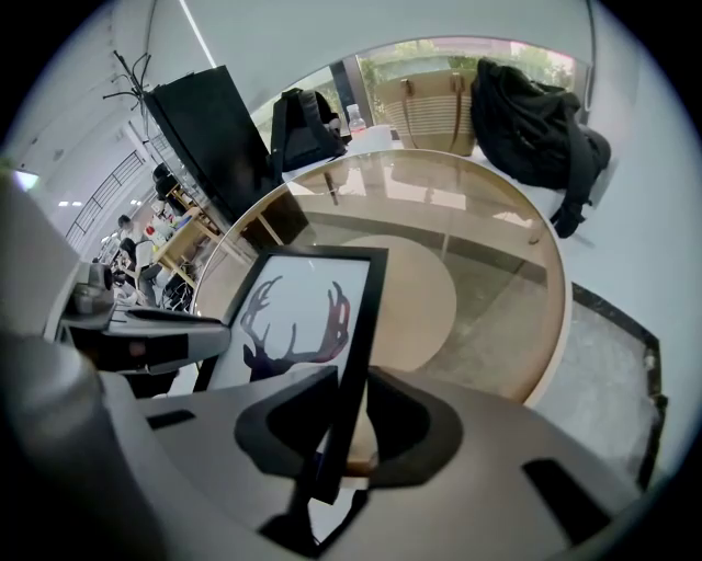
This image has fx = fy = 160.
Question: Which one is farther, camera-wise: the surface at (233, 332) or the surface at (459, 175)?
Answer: surface at (459, 175)

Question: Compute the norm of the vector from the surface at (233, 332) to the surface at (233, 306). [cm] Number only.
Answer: 2.7

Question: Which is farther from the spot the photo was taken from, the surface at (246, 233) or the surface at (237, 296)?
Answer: surface at (246, 233)

